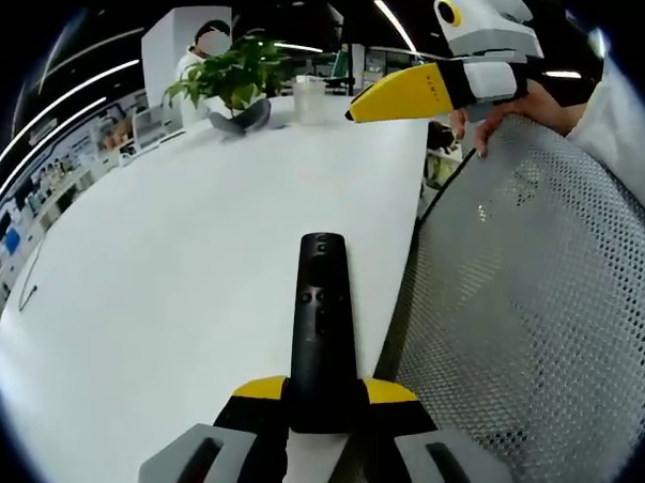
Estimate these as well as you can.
> Report the depth value at the spot at (413, 185). Measure in cm.
29.6
> The spot at (163, 284) is how far from the camera? Measure in cm.
17.7
> What distance is the spot at (435, 337) from the camera at? Measure in cm.
12.8
> From the camera, how far is the spot at (507, 355)? Measure in cm.
7.4
